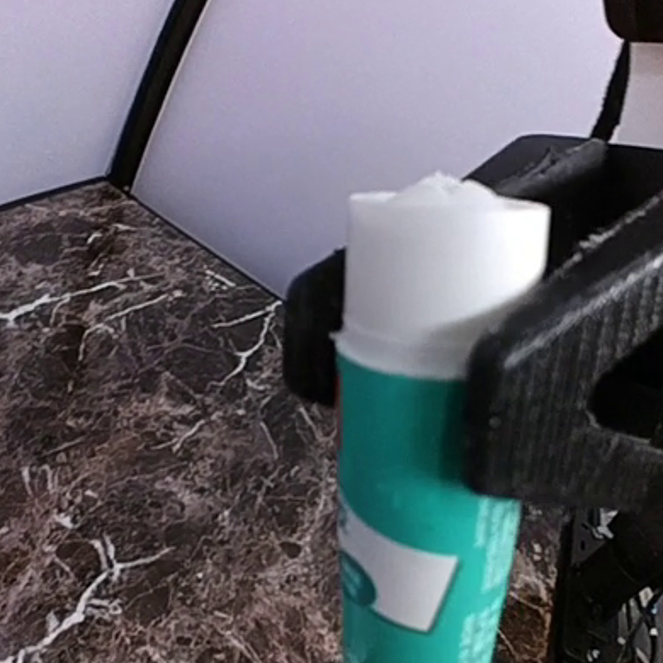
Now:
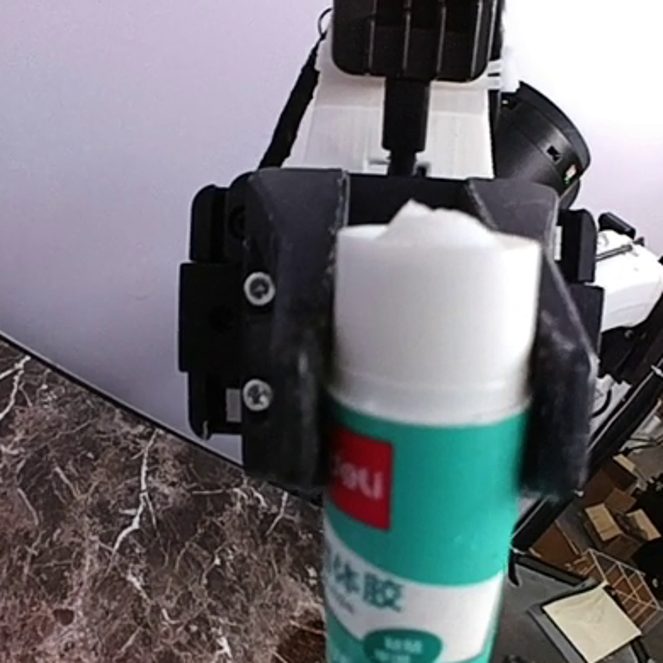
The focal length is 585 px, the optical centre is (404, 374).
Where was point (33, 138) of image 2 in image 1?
[297, 94]
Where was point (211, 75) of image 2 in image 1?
[481, 45]
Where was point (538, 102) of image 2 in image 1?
moved
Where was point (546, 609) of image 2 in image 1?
out of view
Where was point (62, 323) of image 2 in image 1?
hidden
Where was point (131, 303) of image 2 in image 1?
hidden
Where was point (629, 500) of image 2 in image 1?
out of view
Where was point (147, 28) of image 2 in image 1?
out of view
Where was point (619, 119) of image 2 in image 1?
out of view
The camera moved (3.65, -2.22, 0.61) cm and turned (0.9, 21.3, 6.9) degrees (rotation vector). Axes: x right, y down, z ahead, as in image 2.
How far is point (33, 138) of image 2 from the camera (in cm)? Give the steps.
Same point in image 1: (297, 94)
Lens distortion: too large to triangulate
Estimated depth: about 53.5 cm
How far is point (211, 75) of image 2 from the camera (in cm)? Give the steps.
Same point in image 1: (481, 45)
Lens distortion: too large to triangulate
Estimated depth: about 53.8 cm
